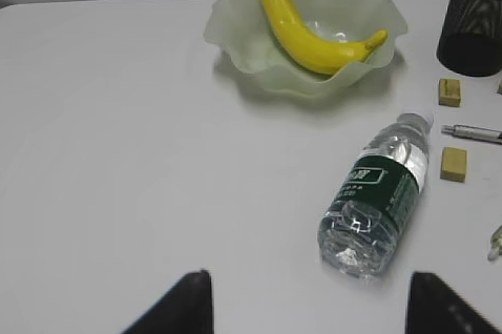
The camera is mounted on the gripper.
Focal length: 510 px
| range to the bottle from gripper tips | 26 centimeters |
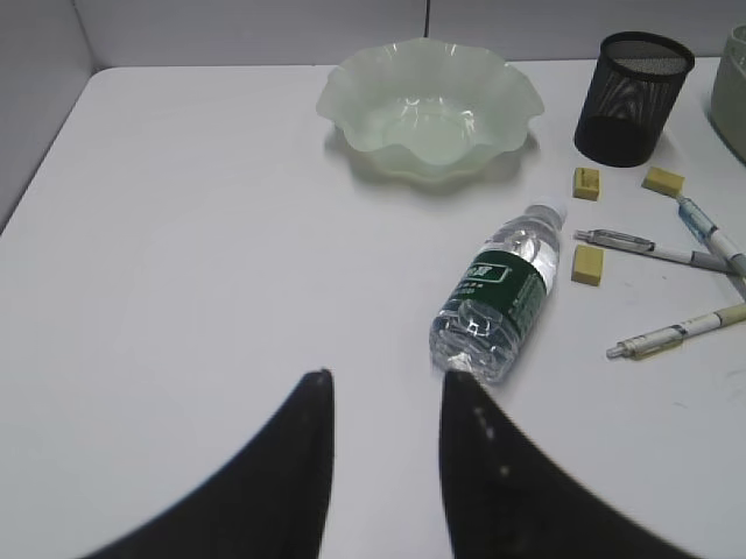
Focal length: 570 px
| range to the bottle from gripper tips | 26 centimeters |
